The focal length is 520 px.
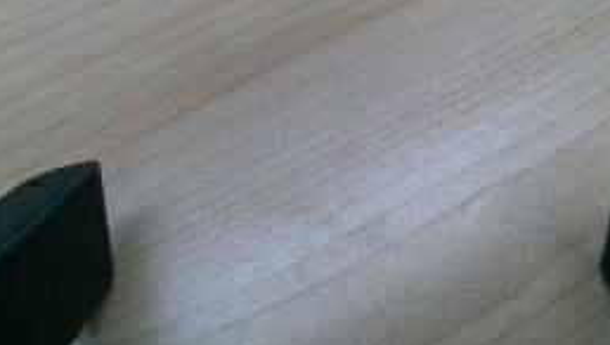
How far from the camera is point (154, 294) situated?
0.337ft

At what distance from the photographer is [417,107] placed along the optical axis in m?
0.119

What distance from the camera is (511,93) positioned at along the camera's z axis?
12.1 cm

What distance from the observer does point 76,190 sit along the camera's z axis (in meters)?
0.077

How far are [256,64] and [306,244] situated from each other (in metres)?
0.046

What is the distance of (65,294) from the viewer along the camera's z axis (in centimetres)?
7.5

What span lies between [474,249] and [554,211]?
2.0cm

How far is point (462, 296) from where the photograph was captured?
0.338 ft

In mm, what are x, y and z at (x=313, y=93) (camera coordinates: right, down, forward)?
(2, -19, 121)

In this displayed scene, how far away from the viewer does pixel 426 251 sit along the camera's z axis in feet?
0.349

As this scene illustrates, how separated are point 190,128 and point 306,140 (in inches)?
1.05

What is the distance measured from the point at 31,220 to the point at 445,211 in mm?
78

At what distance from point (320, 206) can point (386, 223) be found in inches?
0.56

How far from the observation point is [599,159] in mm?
114

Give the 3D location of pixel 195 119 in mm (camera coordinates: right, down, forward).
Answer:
(-25, -12, 118)

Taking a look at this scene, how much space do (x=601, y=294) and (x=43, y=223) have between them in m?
0.102

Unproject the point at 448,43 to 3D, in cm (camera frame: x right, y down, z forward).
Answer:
(3.6, -3.2, 12.6)

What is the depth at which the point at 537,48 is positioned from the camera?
0.413 feet
